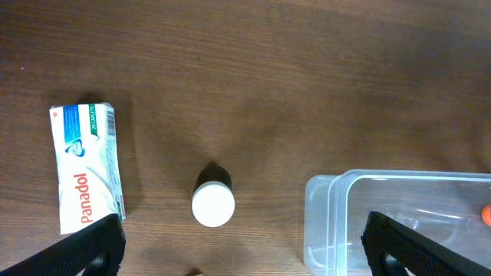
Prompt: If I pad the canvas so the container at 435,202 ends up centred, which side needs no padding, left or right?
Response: left

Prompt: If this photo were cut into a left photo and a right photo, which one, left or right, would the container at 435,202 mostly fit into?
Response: right

